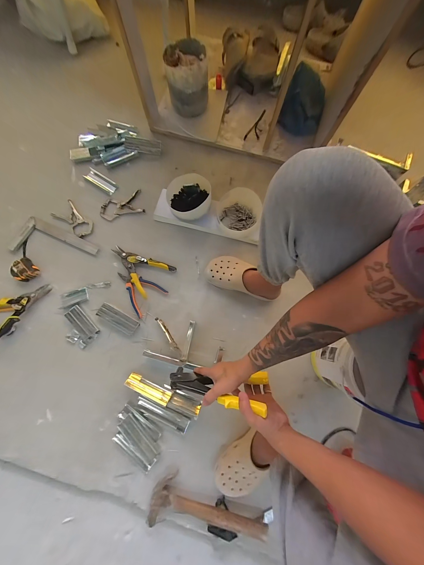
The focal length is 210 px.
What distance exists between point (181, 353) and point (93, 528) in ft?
1.804

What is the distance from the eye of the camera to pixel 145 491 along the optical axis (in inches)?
22.69

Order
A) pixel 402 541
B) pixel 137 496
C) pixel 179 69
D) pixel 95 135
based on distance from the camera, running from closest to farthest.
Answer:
pixel 402 541 < pixel 137 496 < pixel 179 69 < pixel 95 135

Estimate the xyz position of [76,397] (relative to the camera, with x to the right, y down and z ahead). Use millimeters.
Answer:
(-425, 362, 648)

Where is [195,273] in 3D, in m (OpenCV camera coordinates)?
(-0.058, -0.032, 0.723)

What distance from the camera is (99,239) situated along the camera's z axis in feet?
2.494

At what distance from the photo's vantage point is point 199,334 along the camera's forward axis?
688mm

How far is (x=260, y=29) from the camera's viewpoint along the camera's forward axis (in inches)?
27.71

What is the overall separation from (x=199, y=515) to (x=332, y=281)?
0.698 m

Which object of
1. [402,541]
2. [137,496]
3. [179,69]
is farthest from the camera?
[179,69]

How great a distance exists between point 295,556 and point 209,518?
0.319 metres

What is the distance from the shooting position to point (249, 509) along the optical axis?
0.571 m

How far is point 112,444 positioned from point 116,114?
118.9 centimetres

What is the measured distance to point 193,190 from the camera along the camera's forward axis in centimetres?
73.4

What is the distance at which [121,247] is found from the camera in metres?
0.750

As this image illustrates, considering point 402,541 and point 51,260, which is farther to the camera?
point 51,260

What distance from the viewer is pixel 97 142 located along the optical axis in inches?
32.15

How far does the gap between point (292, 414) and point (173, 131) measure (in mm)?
1114

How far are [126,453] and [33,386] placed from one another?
0.357m

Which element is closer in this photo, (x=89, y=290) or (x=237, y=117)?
(x=89, y=290)

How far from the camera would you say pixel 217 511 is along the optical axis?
55.0 centimetres

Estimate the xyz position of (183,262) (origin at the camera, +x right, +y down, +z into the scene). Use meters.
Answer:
(-0.101, -0.070, 0.723)

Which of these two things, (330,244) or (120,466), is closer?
(330,244)
